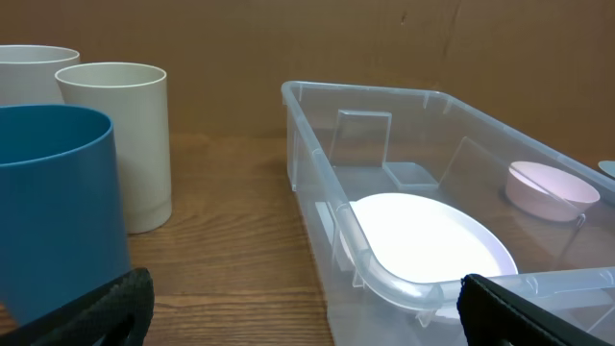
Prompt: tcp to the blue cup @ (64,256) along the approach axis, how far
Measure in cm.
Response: 8.1

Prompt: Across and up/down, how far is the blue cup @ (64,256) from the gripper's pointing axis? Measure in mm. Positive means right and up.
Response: [-153, -60]

